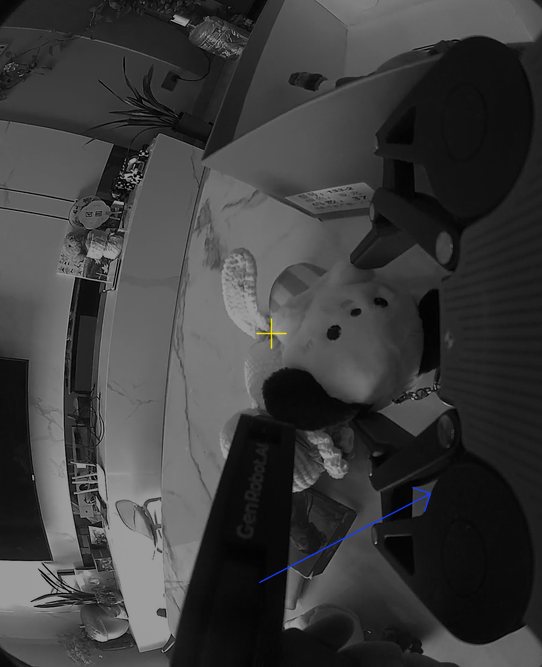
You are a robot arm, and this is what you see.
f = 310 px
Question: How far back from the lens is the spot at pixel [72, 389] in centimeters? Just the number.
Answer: 134.6

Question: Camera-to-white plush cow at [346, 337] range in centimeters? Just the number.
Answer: 12.4

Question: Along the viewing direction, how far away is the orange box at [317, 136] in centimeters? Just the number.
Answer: 12.4

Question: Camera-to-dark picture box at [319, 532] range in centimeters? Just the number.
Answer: 17.8

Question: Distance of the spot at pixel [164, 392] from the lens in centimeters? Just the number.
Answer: 140.8

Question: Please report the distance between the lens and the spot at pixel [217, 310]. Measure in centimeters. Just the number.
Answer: 35.4

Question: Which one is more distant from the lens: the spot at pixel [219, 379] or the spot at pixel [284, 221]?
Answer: spot at pixel [219, 379]

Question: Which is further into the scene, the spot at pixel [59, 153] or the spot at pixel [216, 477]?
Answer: spot at pixel [59, 153]

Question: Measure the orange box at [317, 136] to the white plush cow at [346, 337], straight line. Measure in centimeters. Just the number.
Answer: 9.4

